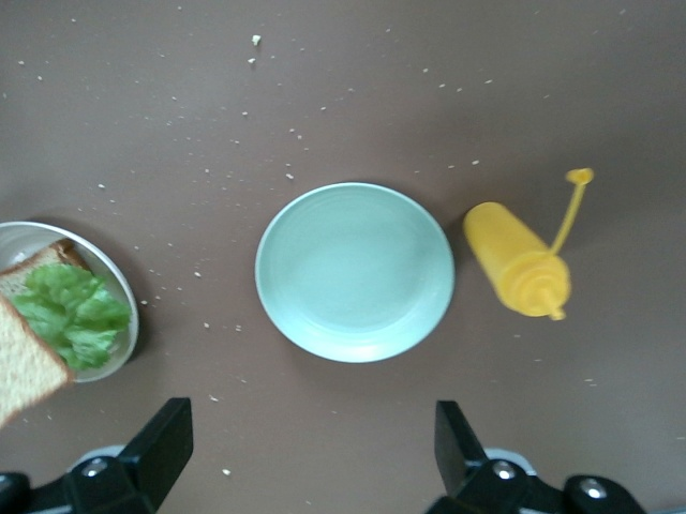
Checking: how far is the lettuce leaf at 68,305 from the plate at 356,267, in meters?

0.305 m

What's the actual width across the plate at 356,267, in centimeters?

19.9 cm

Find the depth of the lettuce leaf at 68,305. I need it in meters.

0.431 m

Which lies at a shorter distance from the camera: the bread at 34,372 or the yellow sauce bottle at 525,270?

the yellow sauce bottle

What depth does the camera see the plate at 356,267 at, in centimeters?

43.6 cm

